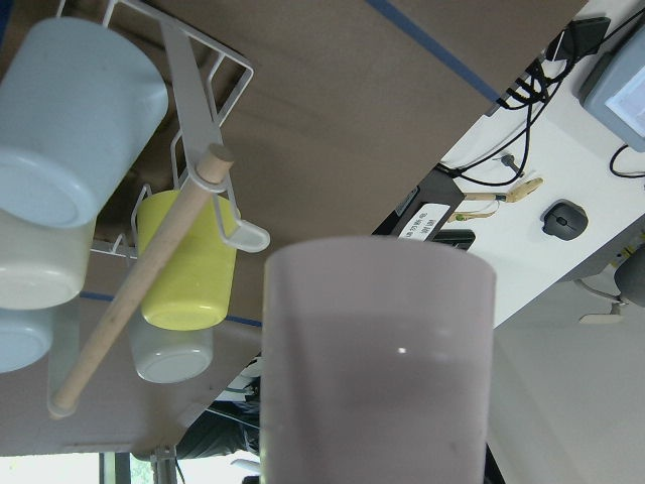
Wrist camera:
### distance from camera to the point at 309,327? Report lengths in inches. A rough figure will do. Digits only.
5

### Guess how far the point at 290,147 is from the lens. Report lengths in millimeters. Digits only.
438

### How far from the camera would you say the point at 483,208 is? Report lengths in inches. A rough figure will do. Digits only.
30

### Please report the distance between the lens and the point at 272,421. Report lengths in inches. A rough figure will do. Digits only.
5

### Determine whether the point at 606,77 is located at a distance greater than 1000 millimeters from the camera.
no

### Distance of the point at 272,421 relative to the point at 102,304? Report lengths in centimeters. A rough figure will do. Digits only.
44

